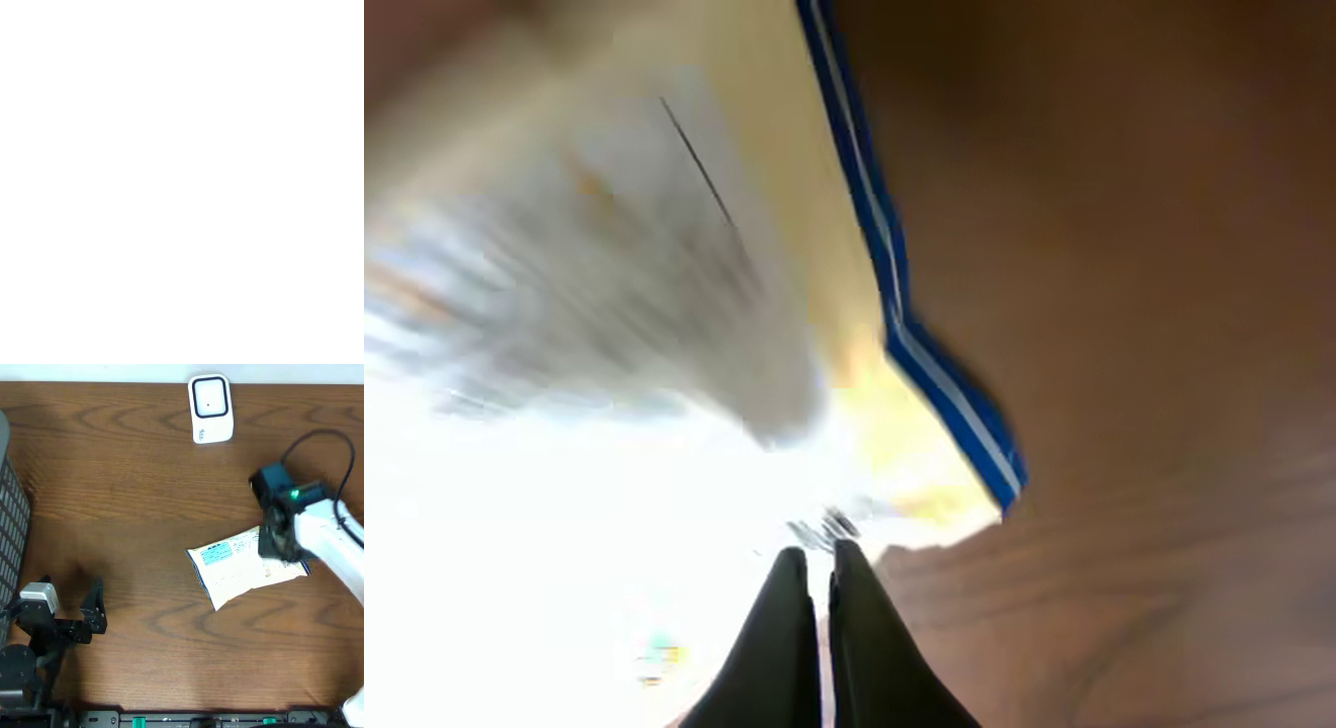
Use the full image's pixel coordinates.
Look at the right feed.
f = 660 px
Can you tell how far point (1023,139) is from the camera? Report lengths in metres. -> 0.151 metres.
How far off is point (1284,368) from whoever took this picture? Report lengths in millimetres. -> Close to 188 millimetres.
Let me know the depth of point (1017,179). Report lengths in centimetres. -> Roughly 15.4 centimetres.
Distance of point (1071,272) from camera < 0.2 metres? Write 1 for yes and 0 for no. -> 1
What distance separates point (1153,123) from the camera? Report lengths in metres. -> Approximately 0.157 metres.
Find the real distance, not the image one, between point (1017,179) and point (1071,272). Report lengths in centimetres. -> About 2.7 centimetres.
